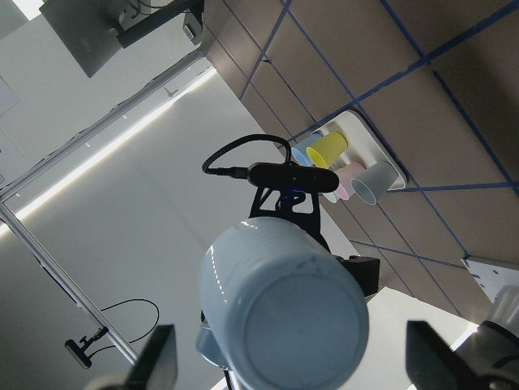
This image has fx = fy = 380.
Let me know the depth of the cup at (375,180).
It's about 82.9 centimetres away.
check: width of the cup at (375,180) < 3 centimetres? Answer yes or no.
no
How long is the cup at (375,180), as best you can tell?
Estimated 10.2 centimetres.
